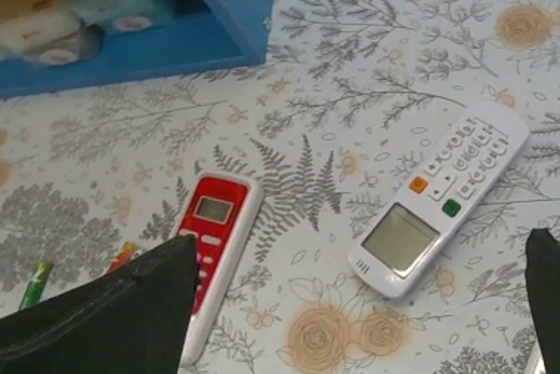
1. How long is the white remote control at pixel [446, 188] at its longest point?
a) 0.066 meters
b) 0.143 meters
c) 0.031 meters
b
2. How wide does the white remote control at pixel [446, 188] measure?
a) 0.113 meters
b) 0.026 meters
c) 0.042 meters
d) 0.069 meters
c
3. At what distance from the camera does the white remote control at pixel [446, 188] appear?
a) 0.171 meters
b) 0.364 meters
b
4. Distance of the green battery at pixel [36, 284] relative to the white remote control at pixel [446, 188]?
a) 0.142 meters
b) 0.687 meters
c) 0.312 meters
c
